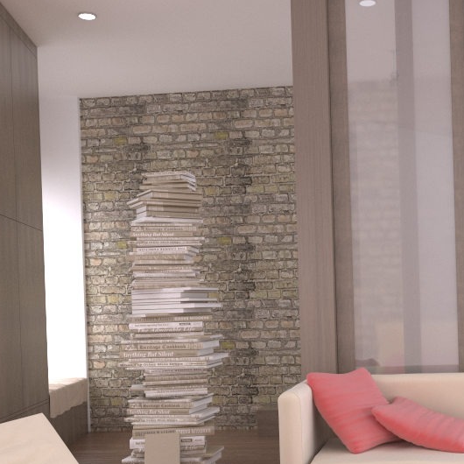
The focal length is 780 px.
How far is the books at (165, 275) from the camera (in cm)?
526.4
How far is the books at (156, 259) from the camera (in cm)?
524.9
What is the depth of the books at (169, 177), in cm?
525.8
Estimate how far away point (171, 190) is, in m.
5.24
